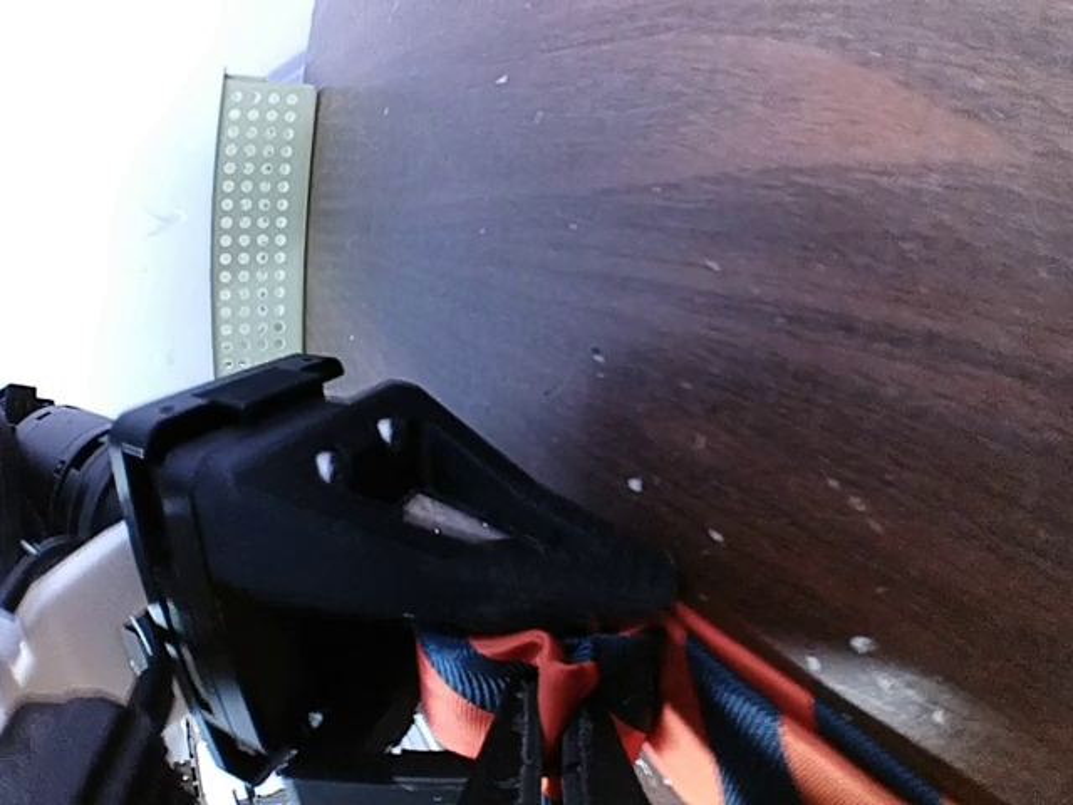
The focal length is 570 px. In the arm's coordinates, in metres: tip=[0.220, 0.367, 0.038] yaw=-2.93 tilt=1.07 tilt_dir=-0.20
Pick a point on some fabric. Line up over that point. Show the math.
Fabric: pixel (740, 737)
Where the gripper would land: (641, 672)
Error right in the picture ≈ 0.026 m
Error up in the picture ≈ -0.002 m
Picture right, in the arm's axes = (cos(yaw), sin(yaw)) = (cos(-2.93), sin(-2.93)) = (-0.978, -0.210)
Picture up, in the arm's axes = (-sin(yaw), cos(yaw)) = (0.210, -0.978)
Move = error right · picture right + error up · picture up = 0.026 · (-0.978, -0.210) + (-0.002) · (0.210, -0.978) = (-0.026, -0.004) m
Target = tip + move = (0.220, 0.367) + (-0.026, -0.004) = (0.194, 0.363) m
Length of the move = √((-0.026)² + (-0.004)²) = 0.026 m
Already lined up (within 0.02 m)? 0.026 ≥ 0.02, so no
